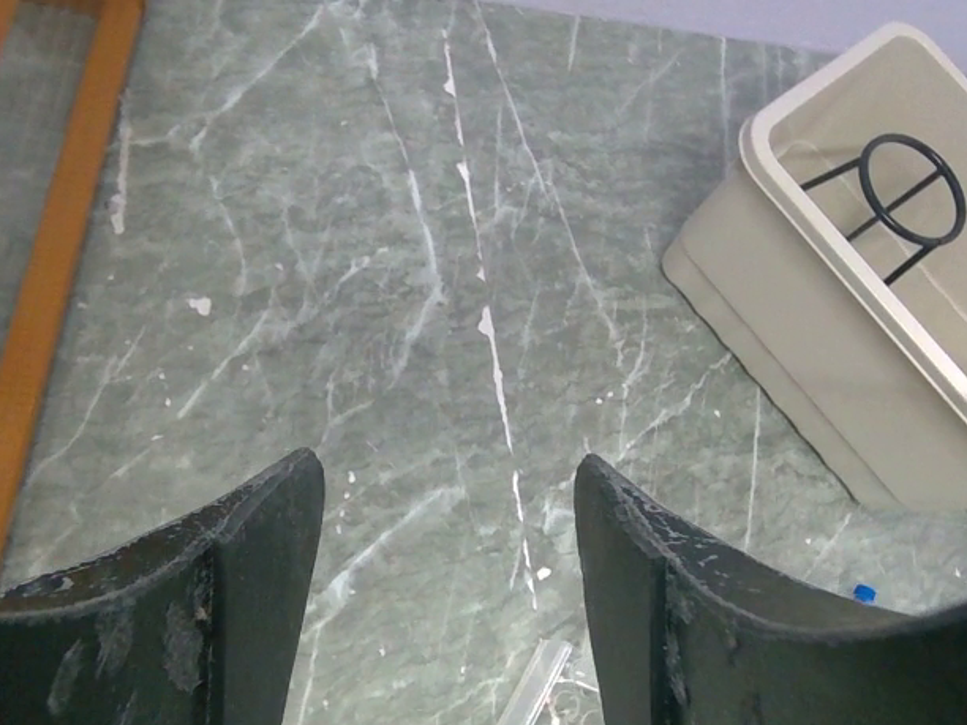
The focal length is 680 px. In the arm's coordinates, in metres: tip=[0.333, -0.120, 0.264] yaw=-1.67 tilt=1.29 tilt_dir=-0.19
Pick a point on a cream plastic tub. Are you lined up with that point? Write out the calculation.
Cream plastic tub: pixel (953, 379)
Where the gripper would land if lowered vertically: (323, 579)
Gap right in the picture ≈ 0.306 m
Gap up in the picture ≈ 0.102 m
Picture right, in the arm's axes = (cos(yaw), sin(yaw)) = (cos(-1.67), sin(-1.67)) = (-0.099, -0.995)
Picture up, in the arm's axes = (-sin(yaw), cos(yaw)) = (0.995, -0.099)
Move = gap right × picture right + gap up × picture up = 0.306 × (-0.099, -0.995) + 0.102 × (0.995, -0.099) = (0.071, -0.315) m
New position = tip + move = (0.333, -0.120) + (0.071, -0.315) = (0.404, -0.435) m
Length of the move = √(0.071² + (-0.315)²) = 0.323 m
Lined up (within 0.02 m)? 0.323 ≥ 0.02, so no
